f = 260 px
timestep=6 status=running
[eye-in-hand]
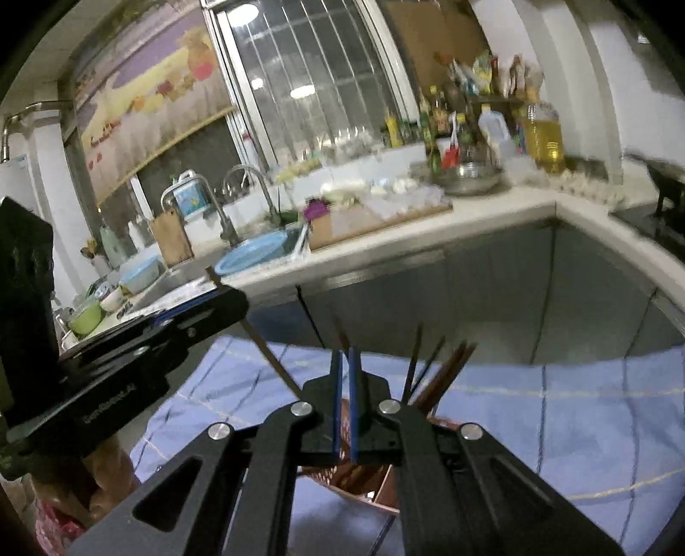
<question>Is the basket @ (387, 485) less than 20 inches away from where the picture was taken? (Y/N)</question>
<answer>Y</answer>
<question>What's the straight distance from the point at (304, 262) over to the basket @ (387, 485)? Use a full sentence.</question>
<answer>The estimated distance from the basket @ (387, 485) to the point at (304, 262) is 20.2 inches.</answer>
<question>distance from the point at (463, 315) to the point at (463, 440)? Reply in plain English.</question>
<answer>Straight-line distance, the point at (463, 315) to the point at (463, 440): 28.2 inches.</answer>
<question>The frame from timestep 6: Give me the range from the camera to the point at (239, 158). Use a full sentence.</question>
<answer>The point at (239, 158) lies at roughly 39.8 inches from the camera.</answer>
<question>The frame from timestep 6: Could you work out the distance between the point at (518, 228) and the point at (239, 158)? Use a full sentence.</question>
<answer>Measured in 3D, the distance from the point at (518, 228) to the point at (239, 158) is 43.8 inches.</answer>
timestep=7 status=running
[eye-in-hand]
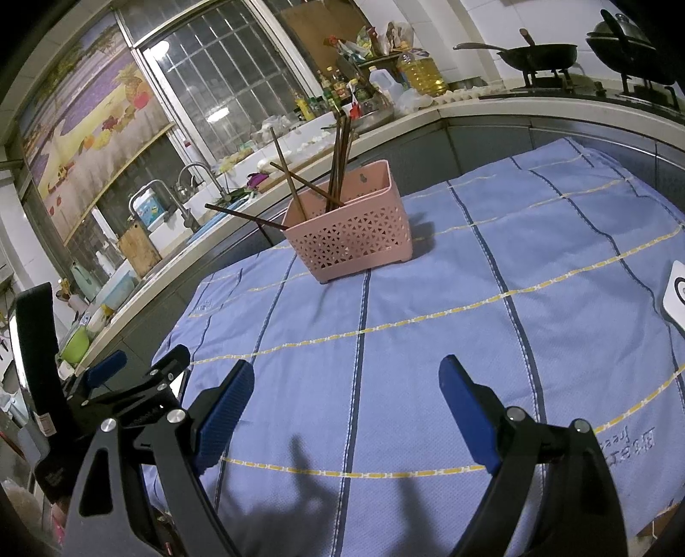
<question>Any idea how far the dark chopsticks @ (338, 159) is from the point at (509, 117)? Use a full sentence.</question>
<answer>The 3D distance between the dark chopsticks @ (338, 159) and the point at (509, 117) comes to 22.4 inches.</answer>
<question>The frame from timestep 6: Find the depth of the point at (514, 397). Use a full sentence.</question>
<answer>Looking through the camera, the point at (514, 397) is about 11.6 inches away.</answer>
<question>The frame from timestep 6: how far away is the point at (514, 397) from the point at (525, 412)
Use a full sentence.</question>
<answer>The vector from the point at (525, 412) to the point at (514, 397) has a length of 1.2 inches.</answer>
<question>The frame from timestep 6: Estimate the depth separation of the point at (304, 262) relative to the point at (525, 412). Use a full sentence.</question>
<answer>The range offset of the point at (304, 262) beyond the point at (525, 412) is 14.0 inches.</answer>
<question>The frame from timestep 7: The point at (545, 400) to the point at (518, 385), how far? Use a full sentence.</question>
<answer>The point at (518, 385) lies at a distance from the point at (545, 400) of about 1.1 inches.</answer>
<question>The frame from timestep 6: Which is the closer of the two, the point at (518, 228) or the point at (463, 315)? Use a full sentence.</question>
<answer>For the point at (518, 228) versus the point at (463, 315), closer to the camera is the point at (518, 228).</answer>
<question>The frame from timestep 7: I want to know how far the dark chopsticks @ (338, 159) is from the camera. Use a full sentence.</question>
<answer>The photo places the dark chopsticks @ (338, 159) at a depth of 13.6 inches.</answer>
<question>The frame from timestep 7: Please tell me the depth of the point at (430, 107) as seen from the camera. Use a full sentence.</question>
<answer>The camera sees the point at (430, 107) at a depth of 31.9 inches.</answer>
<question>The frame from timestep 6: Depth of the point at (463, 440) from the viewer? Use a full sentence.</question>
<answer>In camera coordinates, the point at (463, 440) has a depth of 2.5 inches.</answer>
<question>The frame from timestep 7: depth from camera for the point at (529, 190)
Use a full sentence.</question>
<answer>The photo places the point at (529, 190) at a depth of 12.8 inches.</answer>
